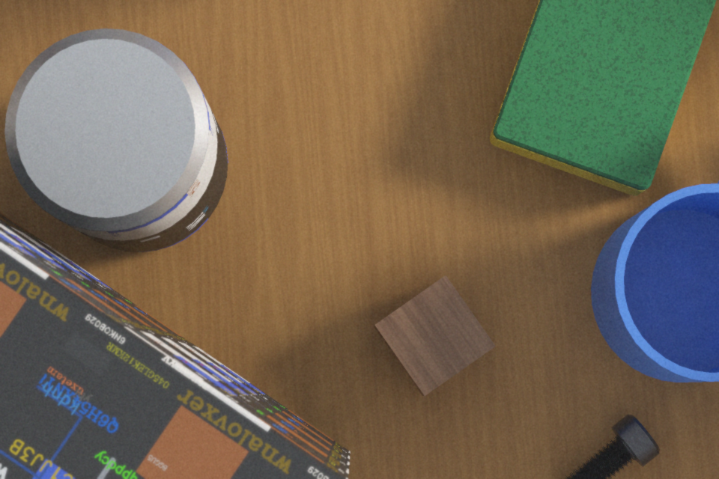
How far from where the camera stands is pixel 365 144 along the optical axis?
2.850ft

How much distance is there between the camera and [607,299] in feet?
2.666

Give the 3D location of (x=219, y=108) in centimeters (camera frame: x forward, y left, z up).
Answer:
(86.9, 5.3, 4.9)

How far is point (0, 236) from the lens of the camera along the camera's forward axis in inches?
24.65

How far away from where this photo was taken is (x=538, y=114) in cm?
84.0

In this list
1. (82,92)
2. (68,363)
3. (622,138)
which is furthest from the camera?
(622,138)

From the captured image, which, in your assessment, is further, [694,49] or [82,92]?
[694,49]

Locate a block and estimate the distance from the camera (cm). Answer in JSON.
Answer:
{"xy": [434, 336], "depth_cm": 83.3}

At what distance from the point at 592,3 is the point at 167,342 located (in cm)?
24.0

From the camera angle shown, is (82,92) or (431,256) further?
(431,256)

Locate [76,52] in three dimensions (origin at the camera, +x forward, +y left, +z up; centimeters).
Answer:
(74.8, 9.1, 6.0)

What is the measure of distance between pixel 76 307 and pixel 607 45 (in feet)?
1.035

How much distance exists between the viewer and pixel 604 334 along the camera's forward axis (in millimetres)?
854

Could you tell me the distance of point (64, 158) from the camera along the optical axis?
2.446 feet

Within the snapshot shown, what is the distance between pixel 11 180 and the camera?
0.867m

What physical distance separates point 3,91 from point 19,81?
122mm

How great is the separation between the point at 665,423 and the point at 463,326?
0.090 m

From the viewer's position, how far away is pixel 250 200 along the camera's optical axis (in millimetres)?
867
